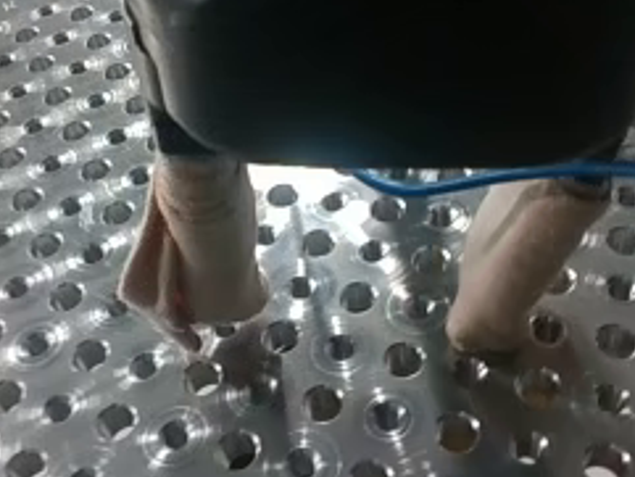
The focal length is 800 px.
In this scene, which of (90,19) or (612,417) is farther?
(90,19)

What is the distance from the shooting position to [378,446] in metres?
0.160

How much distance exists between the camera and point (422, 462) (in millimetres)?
157

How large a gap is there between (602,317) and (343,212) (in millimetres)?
67

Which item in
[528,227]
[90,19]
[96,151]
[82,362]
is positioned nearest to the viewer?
[528,227]

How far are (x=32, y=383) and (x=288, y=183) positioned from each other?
0.081m

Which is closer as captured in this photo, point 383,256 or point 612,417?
point 612,417

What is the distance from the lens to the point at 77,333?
190 mm

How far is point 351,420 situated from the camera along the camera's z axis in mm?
165

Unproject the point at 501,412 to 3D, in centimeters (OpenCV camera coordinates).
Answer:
(3.7, 3.5, 16.2)

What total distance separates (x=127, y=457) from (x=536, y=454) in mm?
83

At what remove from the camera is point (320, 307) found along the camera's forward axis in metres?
0.185

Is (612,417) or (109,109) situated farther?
(109,109)

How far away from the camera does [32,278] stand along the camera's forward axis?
0.668 feet

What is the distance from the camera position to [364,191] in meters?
0.208

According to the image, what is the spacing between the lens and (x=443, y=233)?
0.641ft

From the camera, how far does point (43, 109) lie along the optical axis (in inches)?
9.80

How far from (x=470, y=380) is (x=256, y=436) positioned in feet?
0.151

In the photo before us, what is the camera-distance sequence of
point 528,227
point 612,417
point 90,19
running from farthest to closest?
point 90,19 → point 612,417 → point 528,227

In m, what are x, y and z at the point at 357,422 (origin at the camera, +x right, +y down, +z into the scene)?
(0.008, 0.038, 0.165)

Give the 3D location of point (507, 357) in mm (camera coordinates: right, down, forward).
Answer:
(40, 25, 170)

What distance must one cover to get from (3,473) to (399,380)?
85 millimetres

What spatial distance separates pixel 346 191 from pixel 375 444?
2.85 inches
